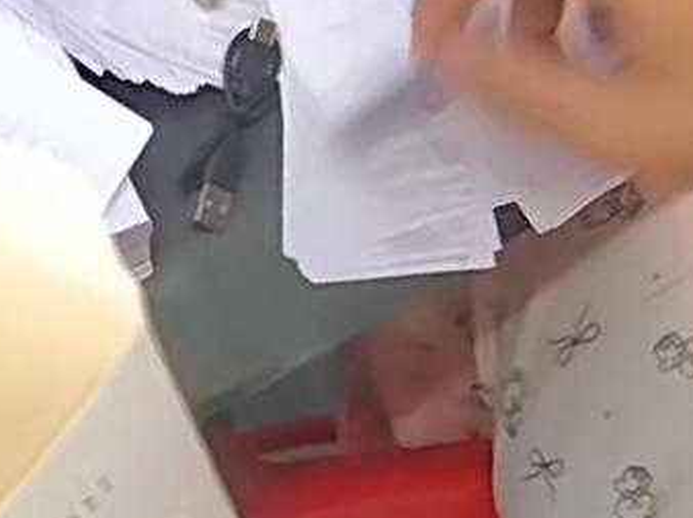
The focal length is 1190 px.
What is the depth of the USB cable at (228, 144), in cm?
35.6
